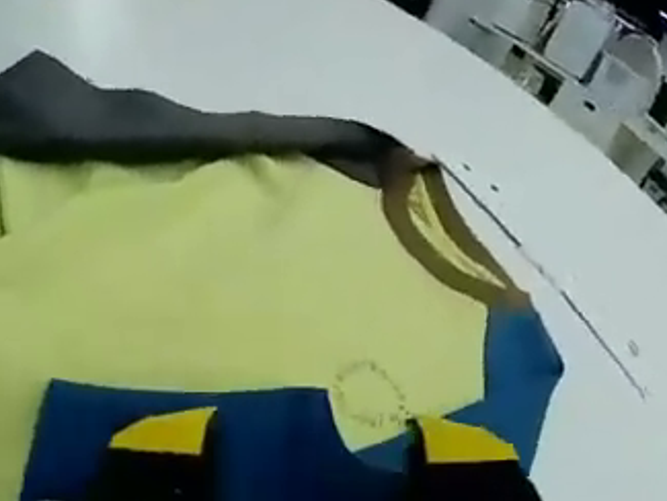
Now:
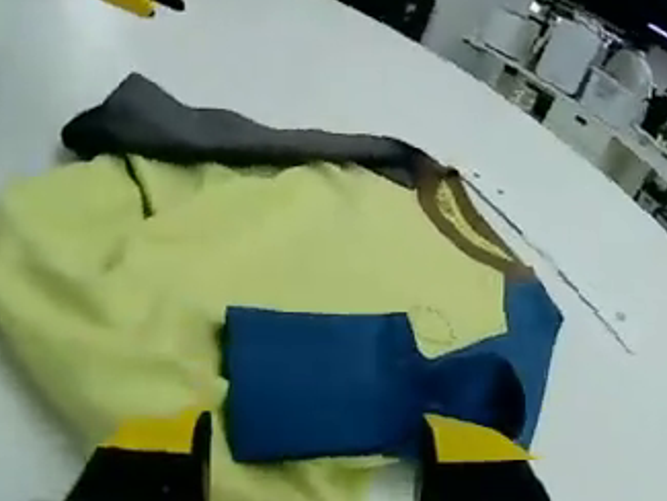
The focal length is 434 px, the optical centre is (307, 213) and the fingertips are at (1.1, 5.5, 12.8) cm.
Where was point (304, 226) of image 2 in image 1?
[211, 247]
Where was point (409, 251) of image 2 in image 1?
[358, 278]
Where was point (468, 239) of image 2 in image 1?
[445, 257]
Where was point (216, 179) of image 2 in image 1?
[103, 185]
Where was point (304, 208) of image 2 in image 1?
[216, 220]
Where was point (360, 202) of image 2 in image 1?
[299, 209]
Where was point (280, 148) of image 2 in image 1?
[193, 138]
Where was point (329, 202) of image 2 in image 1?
[255, 210]
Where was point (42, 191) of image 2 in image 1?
out of view
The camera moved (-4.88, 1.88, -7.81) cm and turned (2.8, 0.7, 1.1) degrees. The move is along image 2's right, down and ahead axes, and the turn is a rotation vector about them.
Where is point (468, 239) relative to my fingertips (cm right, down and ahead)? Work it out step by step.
Same point in image 1: (445, 257)
Lens distortion: small
Corrected for the turn = (445, 257) rotated by (-2.8, -0.7, -1.1) degrees = (441, 276)
Parallax in y = 276 - 239 = 37 px
Pixels from centre = 276 - 213 = 63 px
Depth = (focal length * move down - pixels from centre * move ahead) / parallax = (434 * 1.88 - 63 * (-7.81)) / 37 = (815.92 - (-492.03)) / 37 = 1307.95 / 37 = 35.4 cm
Right of the camera ≈ 13.8 cm
Down from the camera ≈ 2.2 cm
Offset = (right, down, depth) - fingertips = (13.8, 2.2, 35.4) - (1.1, 5.5, 12.8) = (12.7, -3.3, 22.6) cm
Between the fingers? no
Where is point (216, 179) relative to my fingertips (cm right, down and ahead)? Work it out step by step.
Same point in image 1: (103, 185)
Lens distortion: too large to triangulate
Depth by eye ≈ 28.2 cm
Right of the camera = (x - centre x) * depth / focal length = (216 - 307) * 28.2 / 434 = -5.9 cm
Down from the camera = (y - centre y) * depth / focal length = (179 - 213) * 28.2 / 434 = -2.2 cm
Offset = (right, down, depth) - fingertips = (-5.9, -2.2, 28.2) - (1.1, 5.5, 12.8) = (-7.0, -7.7, 15.4) cm
Between the fingers? no
